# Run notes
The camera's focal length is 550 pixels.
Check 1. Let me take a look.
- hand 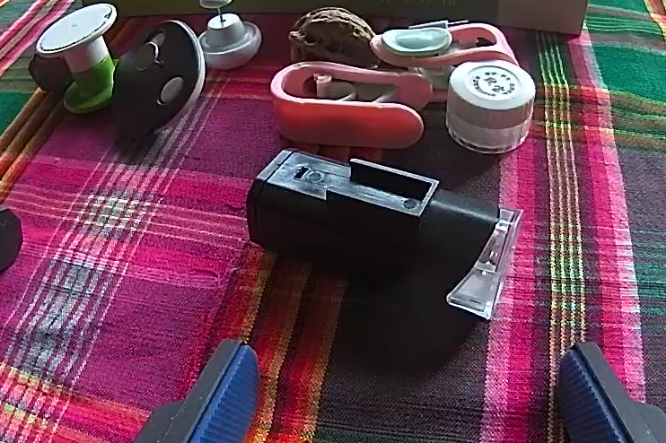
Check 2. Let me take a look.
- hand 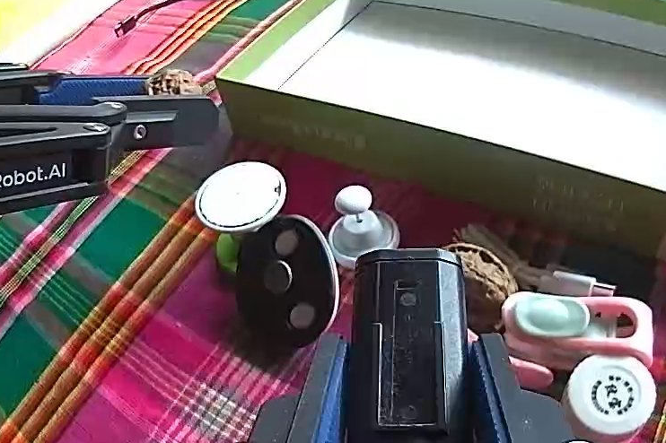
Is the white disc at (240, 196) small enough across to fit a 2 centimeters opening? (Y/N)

N.

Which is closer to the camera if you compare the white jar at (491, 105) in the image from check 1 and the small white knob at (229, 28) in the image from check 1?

The white jar.

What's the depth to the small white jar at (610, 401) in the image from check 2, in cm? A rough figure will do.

14 centimeters.

